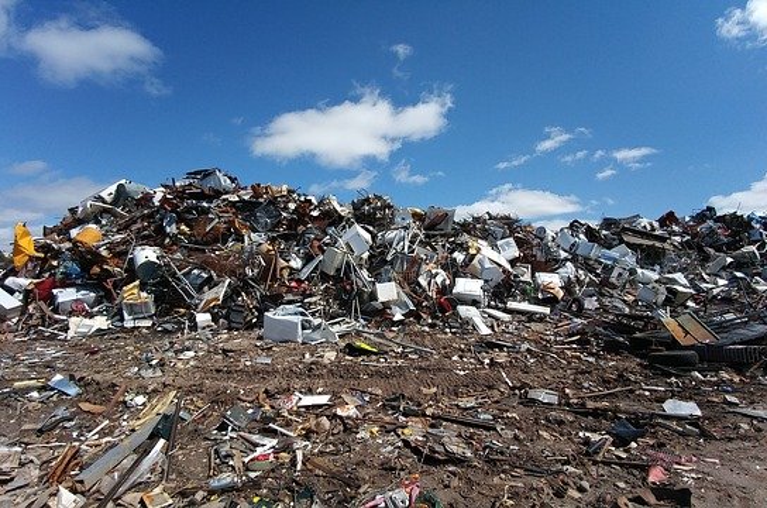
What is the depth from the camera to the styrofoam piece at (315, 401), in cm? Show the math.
Opposite edges: (297, 401), (330, 400)
Physical size parallel to the image plane ≈ 39.0 cm
Size in the image = √((330 - 297)² + (401 - 400)²) = 33 px
Focal length ≈ 480 px
Depth = focal length · physical size / size in the image = 480 · 39.0 / 33 = 567.3 cm
